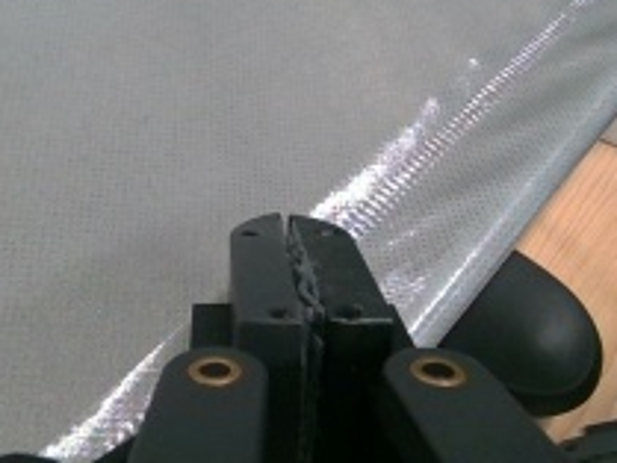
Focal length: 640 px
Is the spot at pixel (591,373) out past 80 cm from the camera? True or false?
False

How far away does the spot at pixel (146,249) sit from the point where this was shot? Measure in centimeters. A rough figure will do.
~16 cm

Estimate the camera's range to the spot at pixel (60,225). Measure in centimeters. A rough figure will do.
~15 cm

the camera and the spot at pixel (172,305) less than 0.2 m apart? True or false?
True

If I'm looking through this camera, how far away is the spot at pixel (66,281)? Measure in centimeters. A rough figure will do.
~14 cm

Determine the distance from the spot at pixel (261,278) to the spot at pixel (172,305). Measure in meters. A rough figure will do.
~0.06 m

